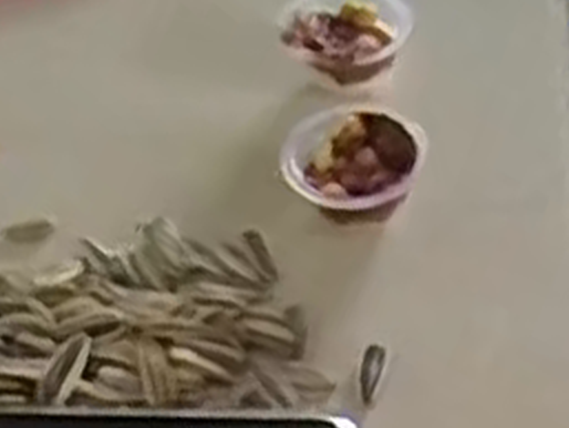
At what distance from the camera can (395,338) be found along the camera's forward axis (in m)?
0.421

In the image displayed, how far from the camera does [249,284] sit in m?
0.439

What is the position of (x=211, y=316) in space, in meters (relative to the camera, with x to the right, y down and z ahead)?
(-0.022, 0.031, 0.425)

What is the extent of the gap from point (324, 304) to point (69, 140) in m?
0.122

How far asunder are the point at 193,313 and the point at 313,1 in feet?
0.422

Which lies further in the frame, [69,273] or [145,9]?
[145,9]

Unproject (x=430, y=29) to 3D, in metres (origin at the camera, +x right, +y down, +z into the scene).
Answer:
(0.053, -0.067, 0.512)

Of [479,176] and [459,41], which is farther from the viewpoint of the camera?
[459,41]

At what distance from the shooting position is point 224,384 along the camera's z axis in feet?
1.355

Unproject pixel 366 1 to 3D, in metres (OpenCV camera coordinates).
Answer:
(0.029, -0.074, 0.493)

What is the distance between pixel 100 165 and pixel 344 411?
14.1 centimetres

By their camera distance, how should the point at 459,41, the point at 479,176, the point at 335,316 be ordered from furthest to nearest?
the point at 459,41 → the point at 479,176 → the point at 335,316

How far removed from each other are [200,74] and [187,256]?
0.295 feet

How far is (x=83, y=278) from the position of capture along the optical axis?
444mm

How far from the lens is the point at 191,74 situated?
0.514m

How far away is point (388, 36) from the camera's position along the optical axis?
48.8 centimetres

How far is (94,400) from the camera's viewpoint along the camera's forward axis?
1.342 ft

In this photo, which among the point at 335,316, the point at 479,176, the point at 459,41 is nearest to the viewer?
the point at 335,316

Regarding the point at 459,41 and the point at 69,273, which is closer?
the point at 69,273

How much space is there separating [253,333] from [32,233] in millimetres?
90

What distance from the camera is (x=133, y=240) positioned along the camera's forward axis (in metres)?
0.452

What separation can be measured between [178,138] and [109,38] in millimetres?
55

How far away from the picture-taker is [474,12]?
0.528 metres
